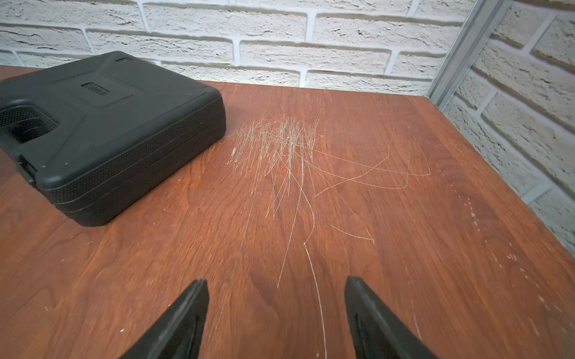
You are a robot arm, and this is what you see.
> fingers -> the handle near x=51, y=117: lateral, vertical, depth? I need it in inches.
9.0 to the left / 1.8 up / 5.5 forward
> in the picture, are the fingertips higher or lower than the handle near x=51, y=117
lower
